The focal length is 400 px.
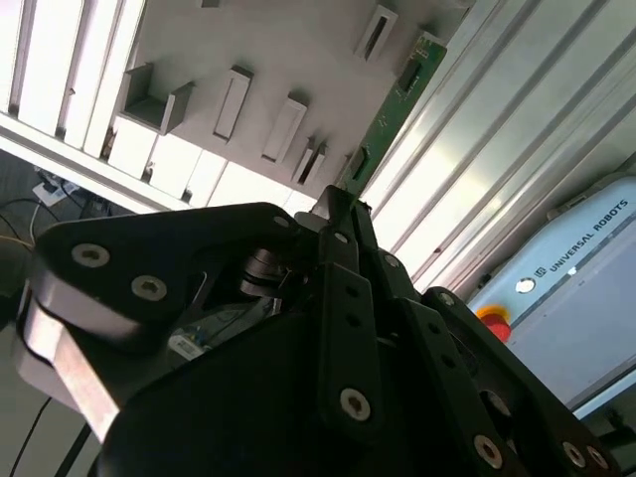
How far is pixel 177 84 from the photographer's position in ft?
1.02

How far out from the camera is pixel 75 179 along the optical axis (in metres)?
0.36

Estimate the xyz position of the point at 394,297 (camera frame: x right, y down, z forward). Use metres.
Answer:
(0.022, 0.018, 0.111)

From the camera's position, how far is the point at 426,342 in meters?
0.09

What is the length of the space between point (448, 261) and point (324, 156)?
17.6 cm

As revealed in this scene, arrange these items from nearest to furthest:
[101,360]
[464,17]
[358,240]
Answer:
[101,360], [358,240], [464,17]

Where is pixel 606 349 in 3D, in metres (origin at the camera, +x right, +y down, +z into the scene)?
(0.306, 0.120, 0.411)

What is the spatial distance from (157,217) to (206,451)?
0.184 ft

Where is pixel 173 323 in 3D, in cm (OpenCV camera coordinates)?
(-2.7, 1.7, 7.4)

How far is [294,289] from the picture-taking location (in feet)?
0.39

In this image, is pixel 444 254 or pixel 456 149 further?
pixel 444 254

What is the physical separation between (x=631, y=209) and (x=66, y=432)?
6.486ft

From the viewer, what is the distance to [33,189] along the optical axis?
4.247ft

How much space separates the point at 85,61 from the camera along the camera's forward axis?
312mm

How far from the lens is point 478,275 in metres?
0.40

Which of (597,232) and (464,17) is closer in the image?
(464,17)

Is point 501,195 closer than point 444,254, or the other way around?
point 501,195

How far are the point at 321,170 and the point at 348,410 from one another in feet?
0.95

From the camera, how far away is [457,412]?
72mm

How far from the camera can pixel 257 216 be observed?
0.11 meters

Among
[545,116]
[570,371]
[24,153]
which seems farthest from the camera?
[570,371]

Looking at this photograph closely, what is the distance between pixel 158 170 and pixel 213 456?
342 millimetres

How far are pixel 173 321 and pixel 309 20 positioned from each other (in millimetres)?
271
